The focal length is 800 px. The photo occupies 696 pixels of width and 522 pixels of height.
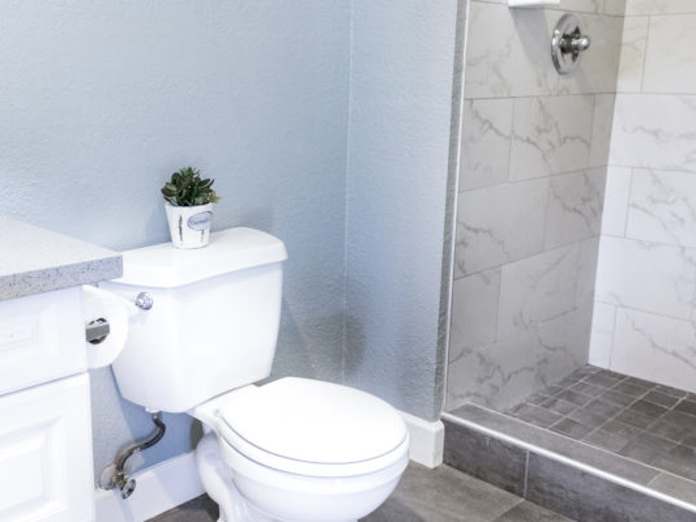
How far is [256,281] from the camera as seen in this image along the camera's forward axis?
6.13 feet

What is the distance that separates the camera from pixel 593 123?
2.66 m

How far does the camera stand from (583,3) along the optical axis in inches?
97.0

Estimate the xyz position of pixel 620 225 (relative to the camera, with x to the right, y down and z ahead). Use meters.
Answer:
(0.94, -0.12, 2.81)

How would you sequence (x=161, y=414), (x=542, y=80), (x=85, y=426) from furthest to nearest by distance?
1. (x=542, y=80)
2. (x=161, y=414)
3. (x=85, y=426)

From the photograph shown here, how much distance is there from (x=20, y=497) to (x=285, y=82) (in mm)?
1302

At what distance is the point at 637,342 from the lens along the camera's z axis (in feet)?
9.33

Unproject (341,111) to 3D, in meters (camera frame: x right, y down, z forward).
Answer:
(-0.02, -0.43, 2.30)

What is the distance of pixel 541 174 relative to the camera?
8.07ft

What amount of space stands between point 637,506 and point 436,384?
23.8 inches

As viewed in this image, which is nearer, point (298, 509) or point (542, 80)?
point (298, 509)

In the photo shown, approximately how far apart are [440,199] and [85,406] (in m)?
1.21

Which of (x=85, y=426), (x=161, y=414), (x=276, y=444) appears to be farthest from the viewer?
(x=161, y=414)

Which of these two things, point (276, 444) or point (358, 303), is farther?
point (358, 303)

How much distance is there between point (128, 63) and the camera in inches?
70.4

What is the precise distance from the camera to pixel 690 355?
274 cm

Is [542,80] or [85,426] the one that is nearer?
[85,426]

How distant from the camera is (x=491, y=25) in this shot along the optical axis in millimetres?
2137

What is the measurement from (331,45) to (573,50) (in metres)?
0.74

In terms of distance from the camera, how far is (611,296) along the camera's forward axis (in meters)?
2.88

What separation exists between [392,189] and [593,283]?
1013mm

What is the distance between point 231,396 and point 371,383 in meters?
0.72

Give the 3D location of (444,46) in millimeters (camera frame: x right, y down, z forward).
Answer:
(247, -550, 2064)
